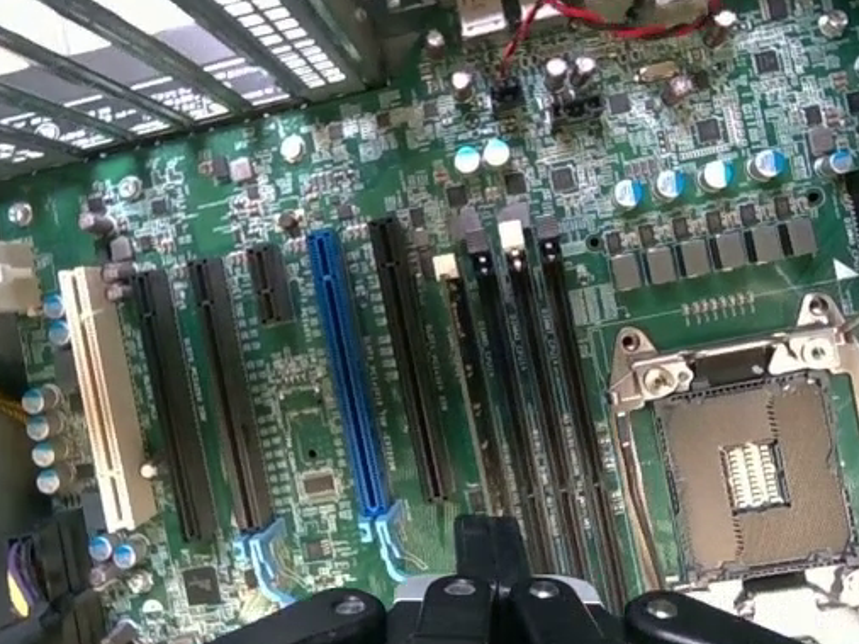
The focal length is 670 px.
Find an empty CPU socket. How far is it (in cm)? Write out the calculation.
Pixel: (747, 473)
Edge pixels: (737, 387), (773, 574)
Apparent size = sqrt((773 - 737)**2 + (574 - 387)**2) = 190 px
Physical size ~ 5.7 cm
Distance from the camera = focal length * physical size / apparent size = 670 * 5.7 / 190 = 20.1 cm
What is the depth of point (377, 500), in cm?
20.7
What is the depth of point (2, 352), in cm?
22.8
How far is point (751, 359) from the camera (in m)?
0.203
